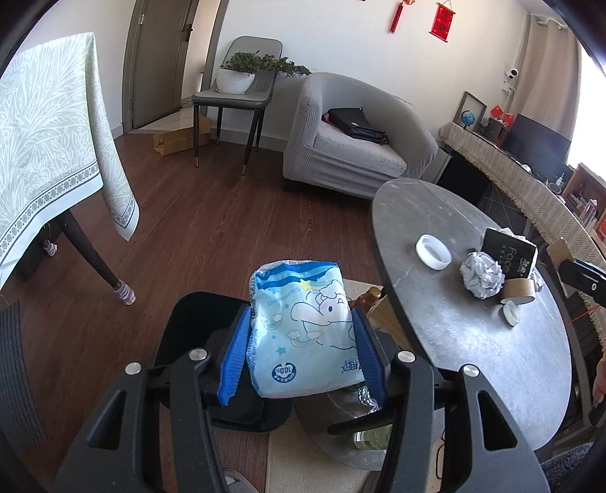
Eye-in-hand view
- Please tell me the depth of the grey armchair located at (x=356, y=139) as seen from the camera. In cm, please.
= 103.5
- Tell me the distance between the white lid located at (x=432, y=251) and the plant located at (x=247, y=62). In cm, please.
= 119.2
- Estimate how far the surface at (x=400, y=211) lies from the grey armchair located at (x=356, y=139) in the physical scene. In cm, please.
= 93.1
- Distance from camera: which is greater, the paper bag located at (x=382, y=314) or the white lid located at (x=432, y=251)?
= paper bag
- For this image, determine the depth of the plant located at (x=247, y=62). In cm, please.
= 84.5
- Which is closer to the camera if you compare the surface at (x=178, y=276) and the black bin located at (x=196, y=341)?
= black bin located at (x=196, y=341)
